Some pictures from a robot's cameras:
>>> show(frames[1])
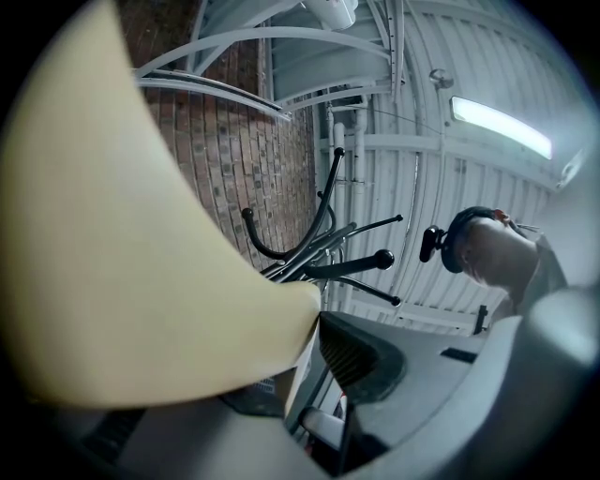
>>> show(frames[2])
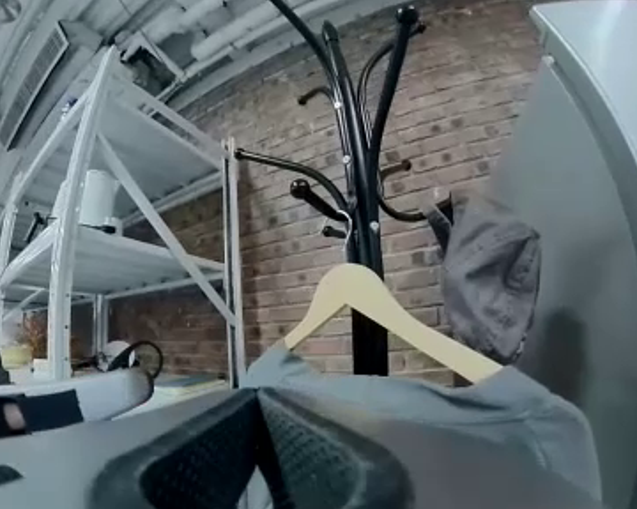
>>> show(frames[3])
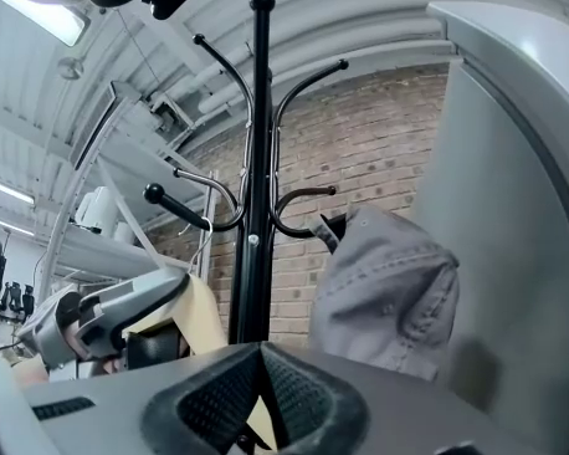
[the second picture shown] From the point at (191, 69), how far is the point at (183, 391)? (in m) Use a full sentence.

The segment joining the point at (191, 69) and the point at (183, 391) has a length of 1.476 m.

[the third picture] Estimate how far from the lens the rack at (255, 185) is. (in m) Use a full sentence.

From the lens, the rack at (255, 185) is about 0.231 m away.

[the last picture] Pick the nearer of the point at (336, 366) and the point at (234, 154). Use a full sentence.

Comparing how far the point at (336, 366) and the point at (234, 154) are from the camera, the nearer is the point at (336, 366).

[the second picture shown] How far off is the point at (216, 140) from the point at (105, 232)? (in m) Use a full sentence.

A straight line from the point at (105, 232) to the point at (216, 140) would be 0.878 m long.

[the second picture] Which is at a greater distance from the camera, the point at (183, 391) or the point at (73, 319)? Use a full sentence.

As for the point at (183, 391) and the point at (73, 319), the farther away is the point at (73, 319).

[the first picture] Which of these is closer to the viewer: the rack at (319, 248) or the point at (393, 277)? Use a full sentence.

The rack at (319, 248) and the point at (393, 277) differ in depth, and the closer of them is the rack at (319, 248).

